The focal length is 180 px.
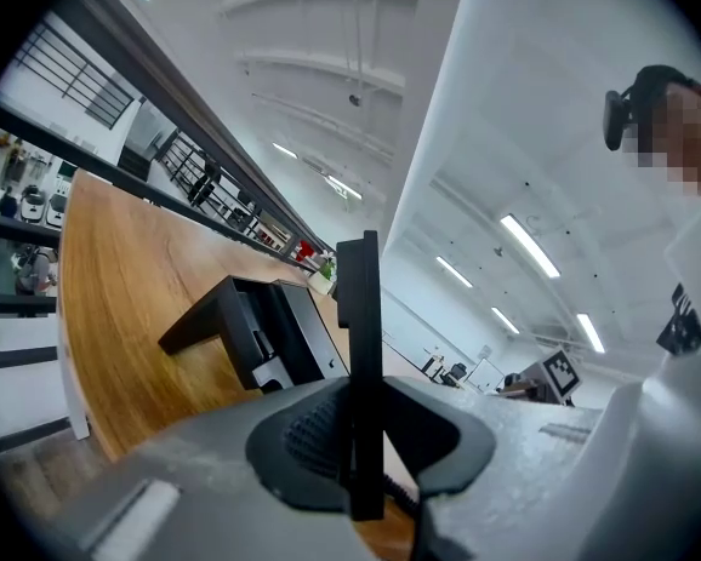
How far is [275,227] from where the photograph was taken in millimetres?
2853

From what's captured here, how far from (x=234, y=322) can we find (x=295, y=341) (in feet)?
0.15

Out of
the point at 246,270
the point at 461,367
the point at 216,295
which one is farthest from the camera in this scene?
the point at 461,367

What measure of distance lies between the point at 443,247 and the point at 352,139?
11.535 feet

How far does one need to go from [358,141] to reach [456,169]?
2.01m

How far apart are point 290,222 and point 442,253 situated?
16.500 ft

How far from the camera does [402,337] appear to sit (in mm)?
5183

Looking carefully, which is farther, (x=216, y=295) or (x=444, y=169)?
(x=444, y=169)

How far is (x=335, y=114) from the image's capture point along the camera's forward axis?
2930 mm

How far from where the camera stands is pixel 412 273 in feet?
17.25

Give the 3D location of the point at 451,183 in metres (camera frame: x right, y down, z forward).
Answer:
(1.847, -1.814, 2.893)

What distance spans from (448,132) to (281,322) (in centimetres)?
264.4

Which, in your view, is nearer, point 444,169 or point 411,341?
point 444,169

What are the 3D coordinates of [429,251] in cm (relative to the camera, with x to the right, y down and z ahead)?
(233.3, -87.0, 509.4)

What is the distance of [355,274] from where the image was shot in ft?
0.34

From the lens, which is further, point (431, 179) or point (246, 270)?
point (431, 179)

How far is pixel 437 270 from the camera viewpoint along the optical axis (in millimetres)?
5207

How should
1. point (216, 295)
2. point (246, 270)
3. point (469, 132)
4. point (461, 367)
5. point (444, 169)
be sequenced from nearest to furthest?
point (216, 295), point (246, 270), point (469, 132), point (444, 169), point (461, 367)

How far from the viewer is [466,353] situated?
4.98 m

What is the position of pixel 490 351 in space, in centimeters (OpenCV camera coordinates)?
(464.7, 238.9, 492.5)

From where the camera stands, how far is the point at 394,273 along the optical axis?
5.30 metres

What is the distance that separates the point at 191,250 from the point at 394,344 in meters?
5.53

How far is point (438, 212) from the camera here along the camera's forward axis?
371.3 cm
